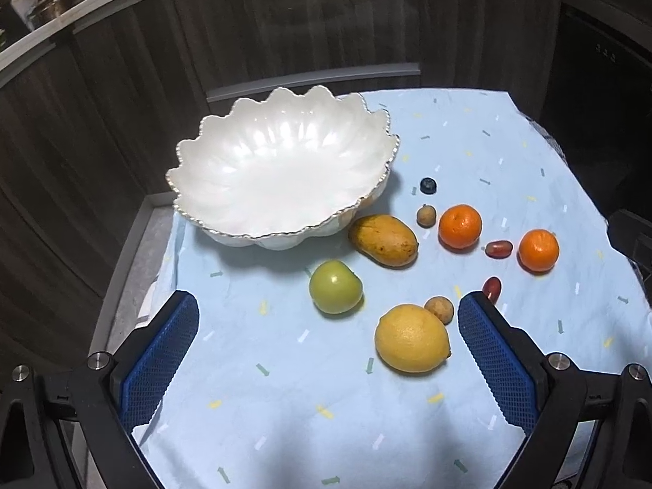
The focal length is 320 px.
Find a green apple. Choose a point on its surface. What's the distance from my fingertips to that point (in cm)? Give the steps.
Where the fingertips would meet: at (327, 287), depth: about 13.1 cm
Green apple: at (335, 287), depth: about 27.2 cm
Ahead = object depth - fingertip depth = 27.2 - 13.1 = 14.1 cm
Right of the fingertips: about 0.6 cm
Down from the fingertips: about 3.8 cm
Total distance = sqrt(ahead^2 + right^2 + down^2) = sqrt(14.1^2 + 0.6^2 + 3.8^2) = 14.6 cm
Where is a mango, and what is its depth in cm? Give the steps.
Pixel: (383, 241)
Edge pixels: (372, 260), (398, 219)
Apparent size = sqrt((398 - 372)^2 + (260 - 219)^2) = 49 px
Physical size: about 4.9 cm
Depth = focal length * physical size / apparent size = 320 * 4.9 / 49 = 32.0 cm
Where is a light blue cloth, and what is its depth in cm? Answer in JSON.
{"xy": [311, 413], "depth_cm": 22.7}
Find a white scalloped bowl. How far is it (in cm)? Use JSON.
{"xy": [279, 176], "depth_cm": 43.5}
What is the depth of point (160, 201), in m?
1.111
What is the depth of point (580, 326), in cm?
23.2
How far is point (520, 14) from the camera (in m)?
0.640
